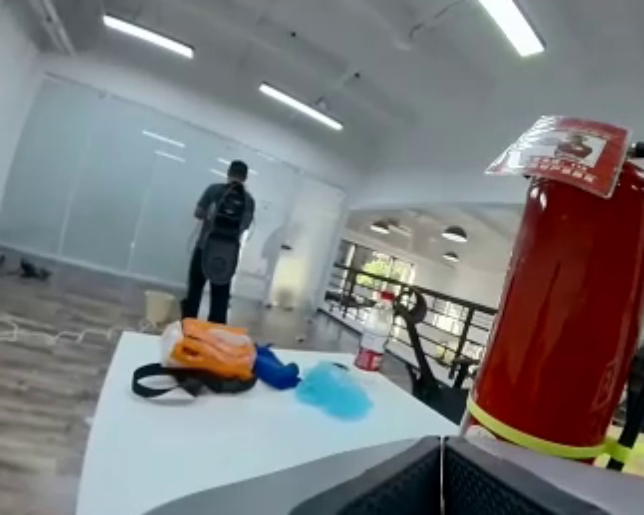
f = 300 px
Q: How far into the scene is the extinguisher, counting from the camera, in meters? Digits only. It may not be in the frame, in which case answer "null".
A: 0.16
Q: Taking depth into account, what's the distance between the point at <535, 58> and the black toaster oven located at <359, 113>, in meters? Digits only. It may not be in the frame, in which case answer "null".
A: null
Q: So how far away from us is the point at <296, 194> in this picture, in meters? Digits only.
A: 5.31
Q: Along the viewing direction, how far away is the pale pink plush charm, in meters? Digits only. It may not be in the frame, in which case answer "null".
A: null
Q: What is the depth value of the point at <567, 110>, in meters? Digits only.
A: 2.37
